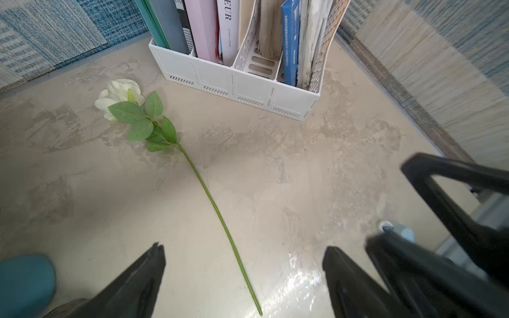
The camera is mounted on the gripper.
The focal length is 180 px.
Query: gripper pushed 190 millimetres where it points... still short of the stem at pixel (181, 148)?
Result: Yes.
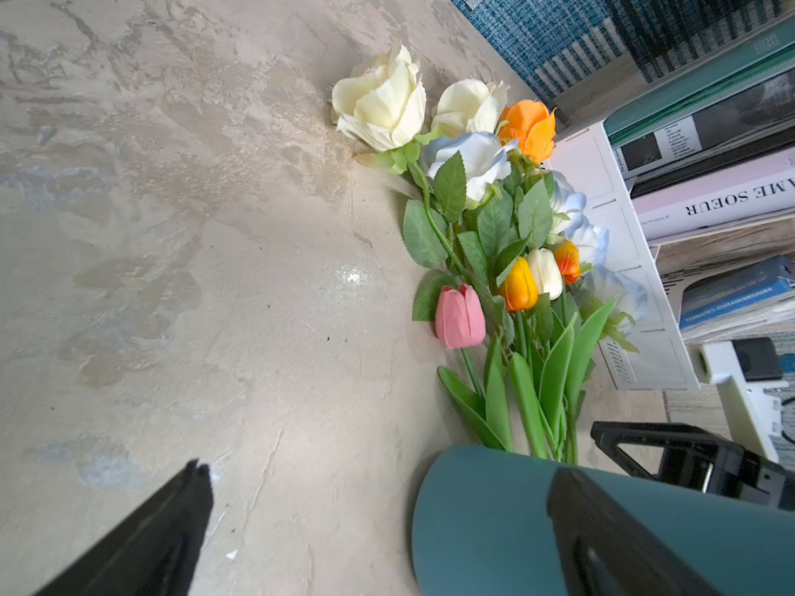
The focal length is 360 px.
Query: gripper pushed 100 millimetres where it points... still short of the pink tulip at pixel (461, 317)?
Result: Yes.
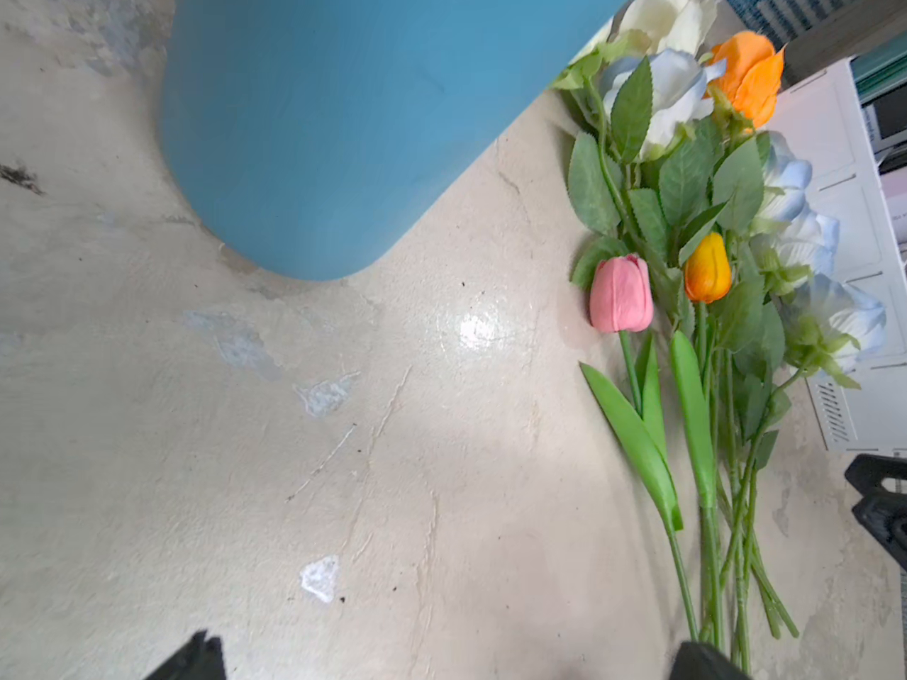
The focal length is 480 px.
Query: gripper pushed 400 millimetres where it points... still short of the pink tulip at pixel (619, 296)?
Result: No.
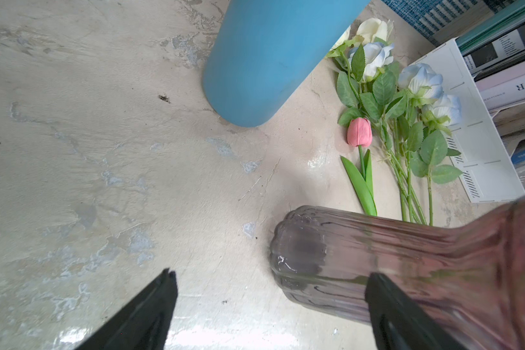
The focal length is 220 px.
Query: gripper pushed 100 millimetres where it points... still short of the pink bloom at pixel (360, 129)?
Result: Yes.
